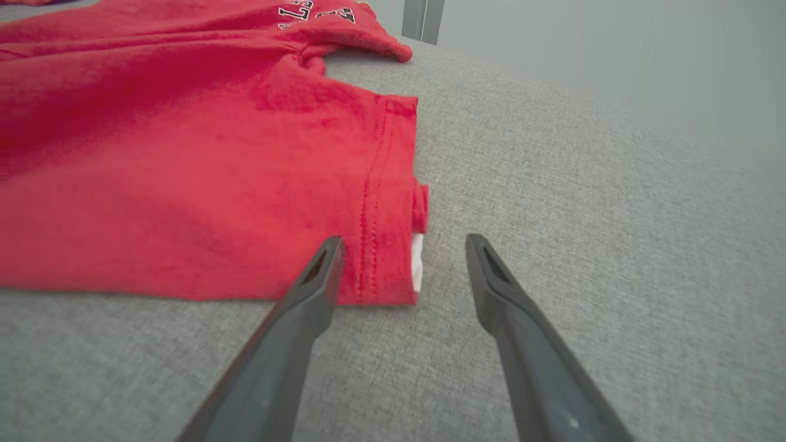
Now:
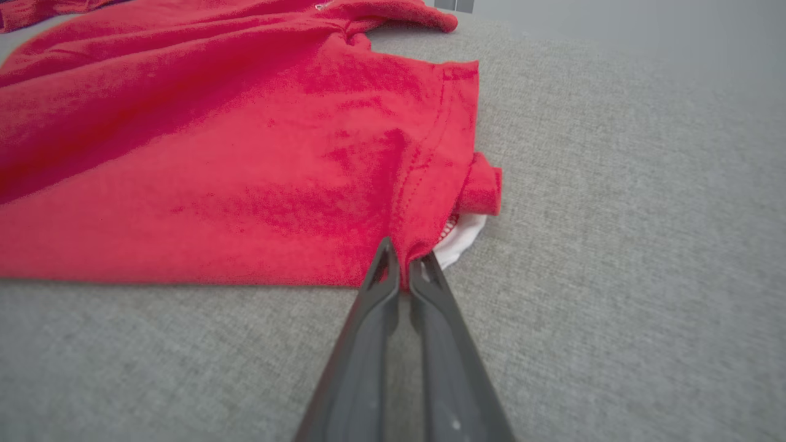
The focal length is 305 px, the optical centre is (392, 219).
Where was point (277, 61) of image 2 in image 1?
[231, 79]
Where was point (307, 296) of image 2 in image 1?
[238, 312]
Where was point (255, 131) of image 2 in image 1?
[203, 147]
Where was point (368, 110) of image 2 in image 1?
[315, 135]
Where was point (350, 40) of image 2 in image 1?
[306, 63]
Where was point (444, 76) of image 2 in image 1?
[387, 108]
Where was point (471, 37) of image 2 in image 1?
[424, 69]
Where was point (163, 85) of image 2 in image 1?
[112, 95]
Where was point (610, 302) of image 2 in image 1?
hidden
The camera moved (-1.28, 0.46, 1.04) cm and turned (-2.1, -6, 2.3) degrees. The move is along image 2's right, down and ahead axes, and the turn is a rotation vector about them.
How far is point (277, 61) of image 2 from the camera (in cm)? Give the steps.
Same point in image 1: (231, 79)
Lens distortion: small
Corrected for the turn = (231, 79) rotated by (2.1, 6, -2.3) degrees = (262, 78)
Parallax in y = 78 - 61 = 17 px
Pixels from centre = 78 - 219 = -141 px
Depth = (focal length × move down - pixels from centre × move ahead) / parallax = (305 × 0.46 - (-141) × 1.04) / 17 = (140.3 - (-146.64)) / 17 = 286.94 / 17 = 16.9 cm
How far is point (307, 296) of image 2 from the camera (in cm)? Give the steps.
Same point in image 1: (238, 312)
Lens distortion: small
Corrected for the turn = (238, 312) rotated by (2.1, 6, -2.3) degrees = (281, 301)
Parallax in x = 281 - 307 = -26 px
Pixels from centre = 281 - 392 = -111 px
Depth = (focal length × move right - pixels from centre × move ahead) / parallax = (305 × (-1.28) - (-111) × 1.04) / (-26) = (-390.4 - (-115.44)) / (-26) = -274.96 / (-26) = 10.6 cm
